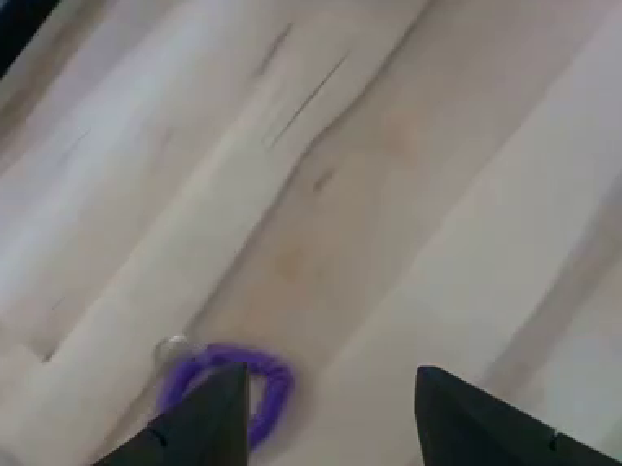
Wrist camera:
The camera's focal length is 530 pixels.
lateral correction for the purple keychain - Left: 17 millimeters
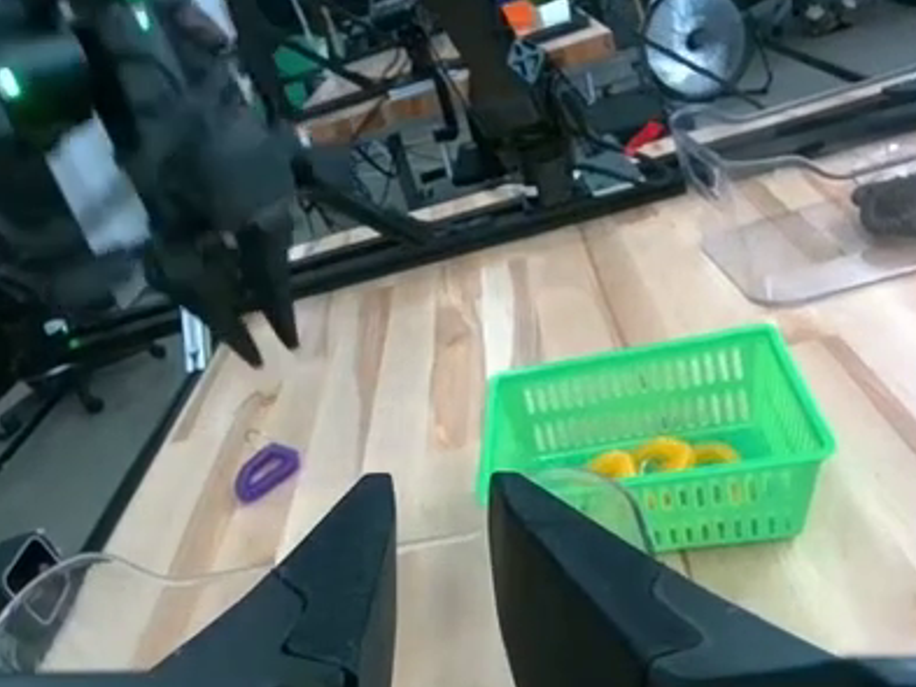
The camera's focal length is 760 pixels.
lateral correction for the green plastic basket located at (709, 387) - Right: 166 millimeters
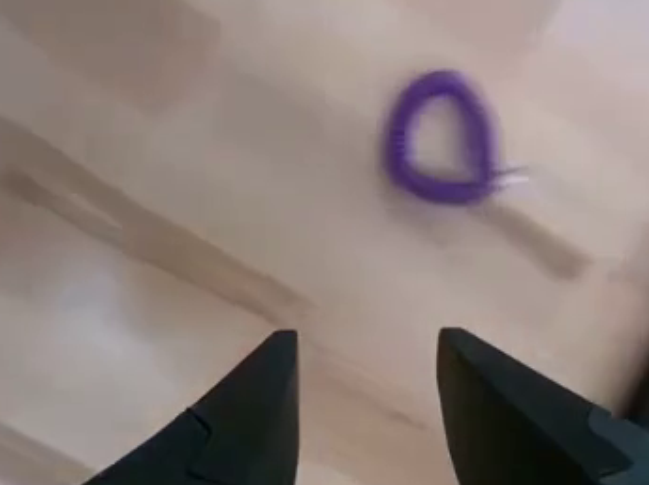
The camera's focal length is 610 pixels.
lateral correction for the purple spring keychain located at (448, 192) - Right: 40 millimeters
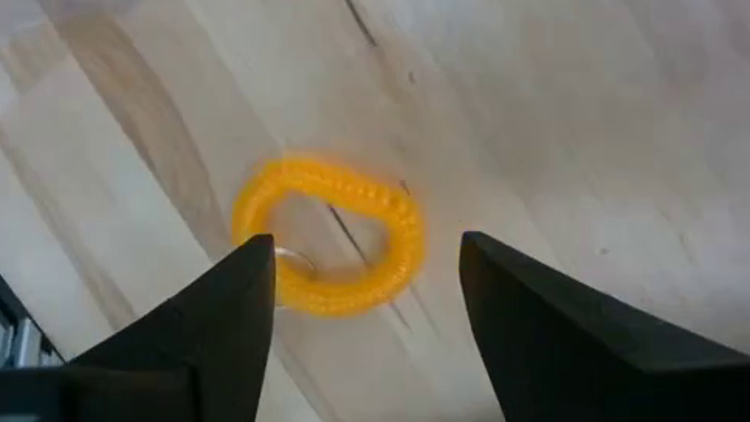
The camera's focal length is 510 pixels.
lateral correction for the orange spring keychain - Left: 20 millimeters
